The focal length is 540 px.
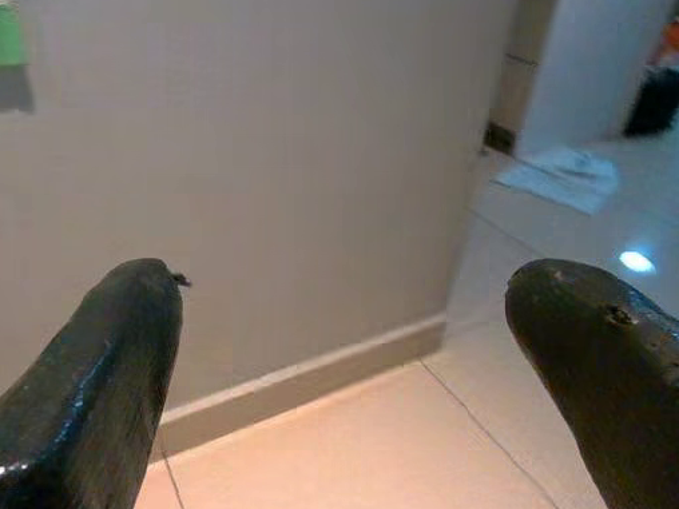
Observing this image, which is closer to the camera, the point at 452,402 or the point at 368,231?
the point at 368,231

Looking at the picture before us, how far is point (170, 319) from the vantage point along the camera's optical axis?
9.0 cm

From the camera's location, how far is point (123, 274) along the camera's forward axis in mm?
87

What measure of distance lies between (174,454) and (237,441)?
0.367 feet

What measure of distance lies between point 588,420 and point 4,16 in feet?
1.928

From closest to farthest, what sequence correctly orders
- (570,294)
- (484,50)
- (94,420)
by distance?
(94,420)
(570,294)
(484,50)

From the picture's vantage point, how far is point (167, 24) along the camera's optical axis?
572 millimetres

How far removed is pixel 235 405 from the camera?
954 millimetres

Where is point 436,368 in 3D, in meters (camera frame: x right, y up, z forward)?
(0.210, -0.246, 1.161)

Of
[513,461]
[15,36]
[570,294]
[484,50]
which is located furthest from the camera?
[513,461]

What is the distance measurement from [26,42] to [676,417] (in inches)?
23.81

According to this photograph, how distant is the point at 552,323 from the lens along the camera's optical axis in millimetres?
88

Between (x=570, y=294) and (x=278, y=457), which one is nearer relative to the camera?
(x=570, y=294)

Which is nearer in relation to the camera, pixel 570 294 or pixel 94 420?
pixel 94 420

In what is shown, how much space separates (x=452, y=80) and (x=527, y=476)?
27.34 inches

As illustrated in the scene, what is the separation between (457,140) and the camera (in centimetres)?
91.0

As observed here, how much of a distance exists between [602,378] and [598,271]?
0.017 m

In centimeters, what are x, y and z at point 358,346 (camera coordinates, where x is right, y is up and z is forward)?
(4.0, -18.4, 106.8)

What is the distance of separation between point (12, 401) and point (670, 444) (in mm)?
78

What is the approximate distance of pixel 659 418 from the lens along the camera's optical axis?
0.221ft

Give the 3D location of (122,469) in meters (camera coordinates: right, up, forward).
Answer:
(-0.029, -0.029, 0.070)

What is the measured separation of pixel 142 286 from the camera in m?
0.084

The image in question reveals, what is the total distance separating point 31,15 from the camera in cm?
49.8
